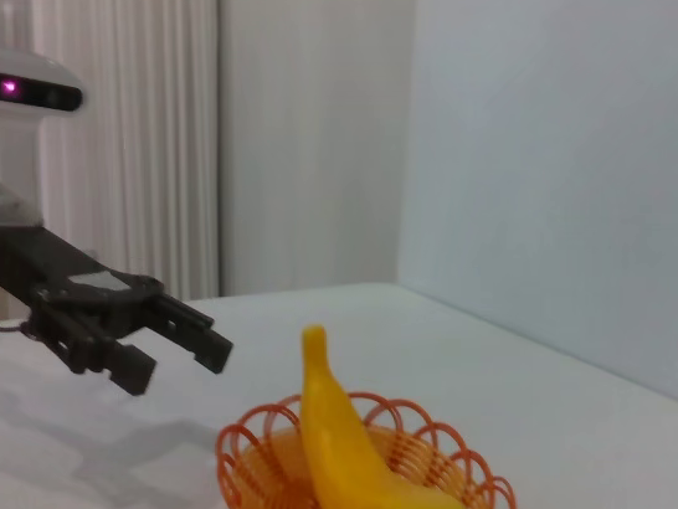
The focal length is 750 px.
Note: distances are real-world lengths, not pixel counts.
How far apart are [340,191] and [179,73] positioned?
2.165 ft

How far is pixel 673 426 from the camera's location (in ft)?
1.648

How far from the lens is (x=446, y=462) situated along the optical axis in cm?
36.8

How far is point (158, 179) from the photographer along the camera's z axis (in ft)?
5.825

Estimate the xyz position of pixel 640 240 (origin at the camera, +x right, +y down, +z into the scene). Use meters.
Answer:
(0.228, -0.011, 0.578)

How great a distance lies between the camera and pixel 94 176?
1.658 meters

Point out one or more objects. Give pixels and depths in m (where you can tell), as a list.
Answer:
- banana [353, 474]
- basket [261, 479]: 0.372 m

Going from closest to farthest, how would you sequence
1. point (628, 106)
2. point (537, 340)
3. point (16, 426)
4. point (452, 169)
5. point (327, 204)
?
point (16, 426) < point (628, 106) < point (537, 340) < point (452, 169) < point (327, 204)

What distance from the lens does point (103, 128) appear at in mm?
1654

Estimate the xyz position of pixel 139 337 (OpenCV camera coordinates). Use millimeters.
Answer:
(-175, 72, 658)

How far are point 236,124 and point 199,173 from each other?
16.0 cm

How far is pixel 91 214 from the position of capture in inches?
65.59

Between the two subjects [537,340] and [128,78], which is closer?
[537,340]

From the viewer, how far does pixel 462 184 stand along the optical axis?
0.764 metres

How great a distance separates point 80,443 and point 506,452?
256 millimetres

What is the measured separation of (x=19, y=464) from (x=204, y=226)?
1.497m

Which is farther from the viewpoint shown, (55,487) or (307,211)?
(307,211)

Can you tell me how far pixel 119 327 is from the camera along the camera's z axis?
1.241ft
